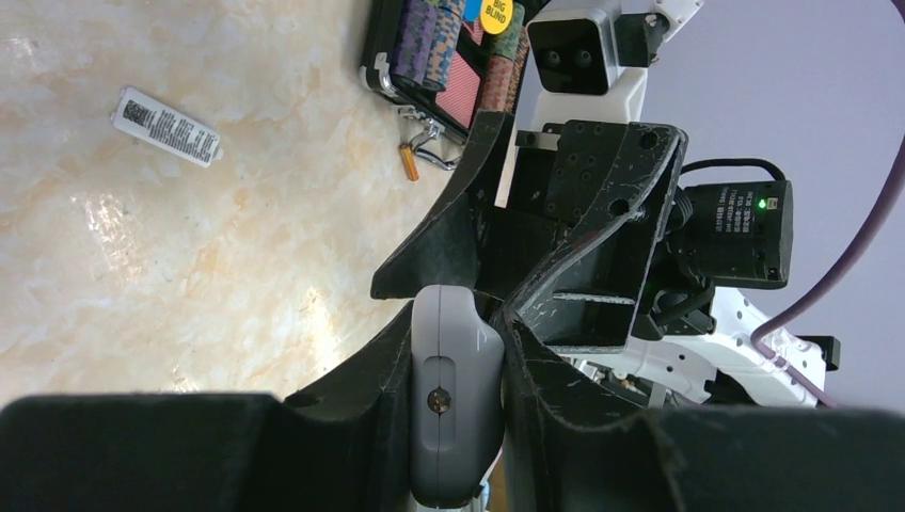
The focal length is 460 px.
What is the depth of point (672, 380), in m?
0.507
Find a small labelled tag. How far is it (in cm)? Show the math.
Location: (145, 117)
Edges: (160, 146), (177, 112)
Span in pixels = √((177 - 160)² + (146 - 112)²) = 38 px
True span ≈ 2.3 cm
Distance = focal length × true span / span in pixels = 460 × 2.3 / 38 = 27.8 cm
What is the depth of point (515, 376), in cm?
9.0
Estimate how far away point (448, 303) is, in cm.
10.1
